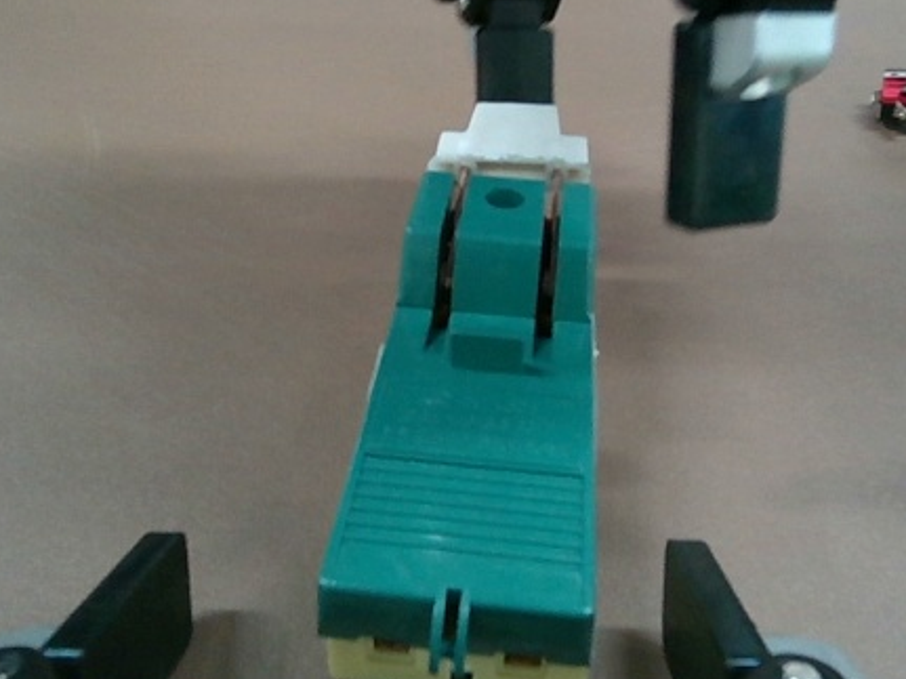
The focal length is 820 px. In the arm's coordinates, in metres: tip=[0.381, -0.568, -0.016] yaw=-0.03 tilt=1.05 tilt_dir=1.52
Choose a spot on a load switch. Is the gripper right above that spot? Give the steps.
Load switch: pixel (476, 459)
Spot straight below the gripper: (426, 586)
Gap right in the picture: about 0.009 m
Gap up in the picture: about -0.002 m
Picture right, in the arm's axes = (cos(yaw), sin(yaw)) = (cos(-0.03), sin(-0.03)) = (1.000, -0.030)
Picture up, in the arm's axes = (-sin(yaw), cos(yaw)) = (0.030, 1.000)
Move = gap right * picture right + gap up * picture up = 0.009 * (1.000, -0.030) + (-0.002) * (0.030, 1.000) = (0.009, -0.002) m
Goal = tip + move = (0.381, -0.568) + (0.009, -0.002) = (0.390, -0.570) m
Distance to move = sqrt(0.009^2 + (-0.002)^2) = 0.009 m
Lined up (within 0.02 m)? 0.009 < 0.02, so yes
